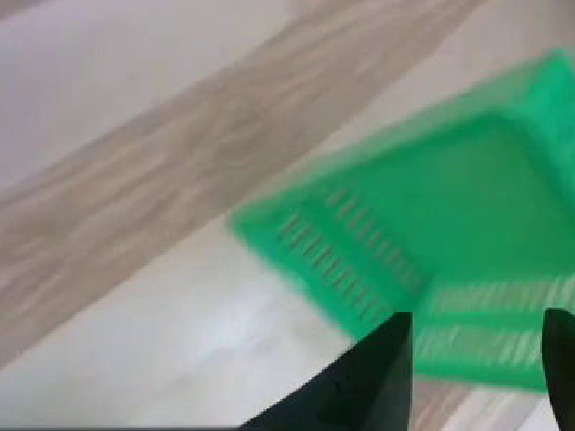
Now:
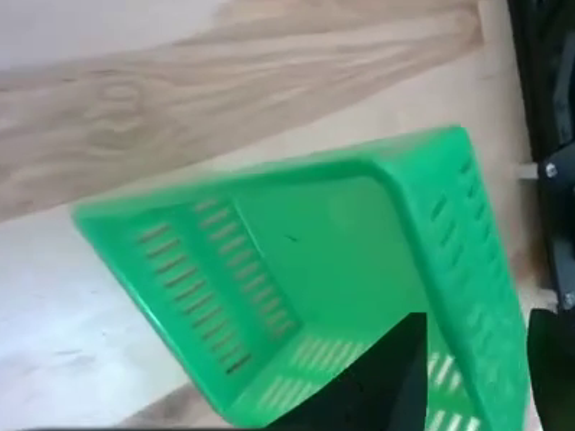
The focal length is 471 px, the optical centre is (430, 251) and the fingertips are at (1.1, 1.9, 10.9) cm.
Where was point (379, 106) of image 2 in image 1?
[454, 48]
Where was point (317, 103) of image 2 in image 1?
[396, 63]
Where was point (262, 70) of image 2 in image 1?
[340, 45]
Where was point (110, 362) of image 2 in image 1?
[283, 341]
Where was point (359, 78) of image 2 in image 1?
[429, 26]
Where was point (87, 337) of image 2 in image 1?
[261, 324]
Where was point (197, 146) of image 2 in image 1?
[306, 135]
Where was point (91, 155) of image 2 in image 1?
[227, 168]
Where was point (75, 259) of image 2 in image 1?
[235, 262]
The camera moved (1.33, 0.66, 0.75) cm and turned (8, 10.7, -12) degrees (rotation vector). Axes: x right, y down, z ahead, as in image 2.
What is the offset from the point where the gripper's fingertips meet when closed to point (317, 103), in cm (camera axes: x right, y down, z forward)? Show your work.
In image 1: (396, 63)
Lens distortion: small, but the parallax is too slight for a reliable depth
Depth by eye ≈ 24.6 cm
Right of the camera = (x - centre x) · depth / focal length = (317 - 430) · 24.6 / 471 = -5.9 cm
Down from the camera = (y - centre y) · depth / focal length = (103 - 251) · 24.6 / 471 = -7.7 cm
Offset = (right, down, depth) - fingertips = (-5.9, -7.7, 24.6) - (1.1, 1.9, 10.9) = (-7.0, -9.6, 13.7) cm
Would closing now pinch that exact spot? no
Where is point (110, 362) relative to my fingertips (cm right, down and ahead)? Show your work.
In image 1: (283, 341)
Lens distortion: small, but the parallax is too slight for a reliable depth
Depth by eye ≈ 19.0 cm
Right of the camera ≈ -13.1 cm
Down from the camera ≈ 4.5 cm
Offset = (right, down, depth) - fingertips = (-13.1, 4.5, 19.0) - (1.1, 1.9, 10.9) = (-14.2, 2.6, 8.1) cm
Would closing now pinch that exact spot? no
